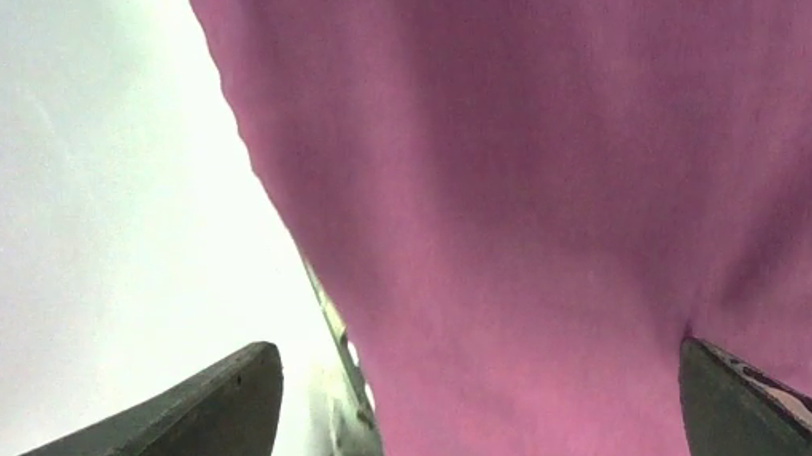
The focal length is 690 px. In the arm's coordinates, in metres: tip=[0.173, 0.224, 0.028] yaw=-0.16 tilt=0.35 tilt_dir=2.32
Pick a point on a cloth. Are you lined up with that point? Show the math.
Cloth: at (741, 114)
Where the gripper would land: (495, 307)
Error right in the image: about 0.043 m
Error up in the image: about 0.054 m
Image right, in the arm's axes = (cos(yaw), sin(yaw)) = (cos(-0.16), sin(-0.16)) = (0.987, -0.159)
Image up, in the arm's axes = (-sin(yaw), cos(yaw)) = (0.159, 0.987)
Move = error right * image right + error up * image up = 0.043 * (0.987, -0.159) + 0.054 * (0.159, 0.987) = (0.051, 0.046) m
Target = tip + move = (0.173, 0.224) + (0.051, 0.046) = (0.224, 0.270) m
Length of the move = sqrt(0.051^2 + 0.046^2) = 0.069 m
Lined up (within 0.02 m)? 0.069 >= 0.02, so no
